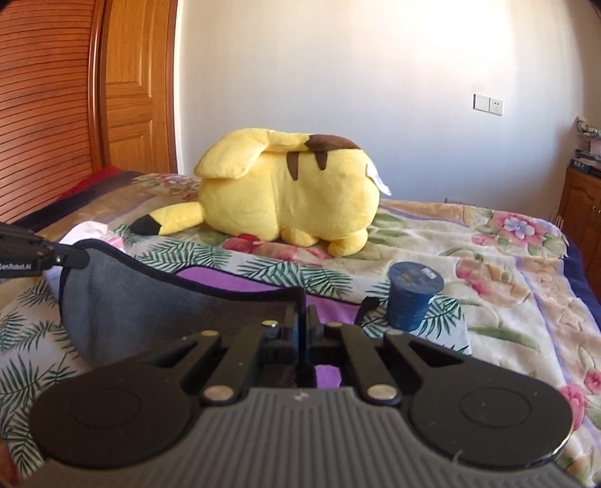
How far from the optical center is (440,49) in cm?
100.9

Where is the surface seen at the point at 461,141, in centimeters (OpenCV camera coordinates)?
(82.1, -54.0, 119.0)

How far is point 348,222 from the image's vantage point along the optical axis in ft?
1.621

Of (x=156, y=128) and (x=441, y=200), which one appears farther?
(x=156, y=128)

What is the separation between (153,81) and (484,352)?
1.983 m

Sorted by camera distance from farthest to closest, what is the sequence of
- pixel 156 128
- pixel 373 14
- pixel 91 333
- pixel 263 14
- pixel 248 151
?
pixel 156 128
pixel 263 14
pixel 373 14
pixel 248 151
pixel 91 333

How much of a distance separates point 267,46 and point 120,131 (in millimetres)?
966

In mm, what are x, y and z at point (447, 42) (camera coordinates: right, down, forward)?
(733, -1028, 976)

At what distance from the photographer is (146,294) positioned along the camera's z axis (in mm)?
184

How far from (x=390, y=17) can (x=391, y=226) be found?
121.4cm

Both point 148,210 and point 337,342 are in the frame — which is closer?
point 337,342

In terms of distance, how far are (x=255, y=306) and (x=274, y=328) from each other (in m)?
0.072

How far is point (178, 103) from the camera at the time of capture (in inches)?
62.84

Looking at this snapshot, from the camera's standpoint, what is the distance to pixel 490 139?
1120mm

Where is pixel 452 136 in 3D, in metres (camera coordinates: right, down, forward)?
(0.775, -0.566, 1.198)

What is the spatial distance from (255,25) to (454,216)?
1.497 meters

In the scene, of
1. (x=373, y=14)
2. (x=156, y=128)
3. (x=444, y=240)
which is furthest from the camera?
(x=156, y=128)

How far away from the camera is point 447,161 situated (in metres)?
1.265

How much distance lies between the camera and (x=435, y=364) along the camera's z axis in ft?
0.225

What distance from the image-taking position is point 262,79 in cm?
138.4

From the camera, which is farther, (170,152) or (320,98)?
(170,152)

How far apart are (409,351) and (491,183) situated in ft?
5.084

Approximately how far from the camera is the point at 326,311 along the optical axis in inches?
13.30
